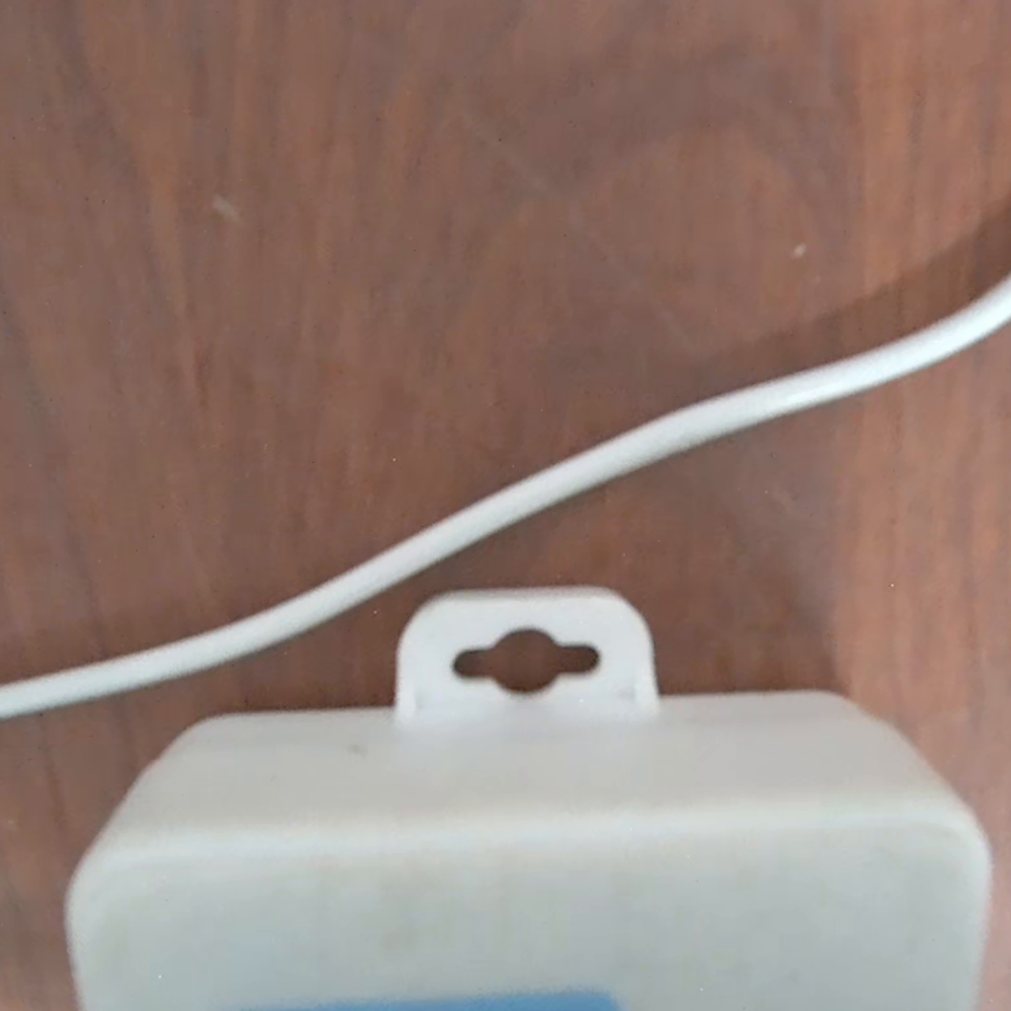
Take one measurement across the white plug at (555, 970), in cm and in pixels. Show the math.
Physical size ≈ 6.9 cm
Opposite edges: (75, 970), (977, 970)
Size in the image = 977 - 75 = 902 px
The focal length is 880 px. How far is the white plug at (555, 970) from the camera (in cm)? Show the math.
Distance = focal length × physical size / size in the image = 880 × 6.9 / 902 = 6.7 cm
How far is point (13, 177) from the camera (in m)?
0.082
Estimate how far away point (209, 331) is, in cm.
8.6
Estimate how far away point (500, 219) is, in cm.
8.5
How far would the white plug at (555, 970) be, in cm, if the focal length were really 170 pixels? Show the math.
Distance = focal length × physical size / size in the image = 170 × 6.9 / 902 = 1.3 cm
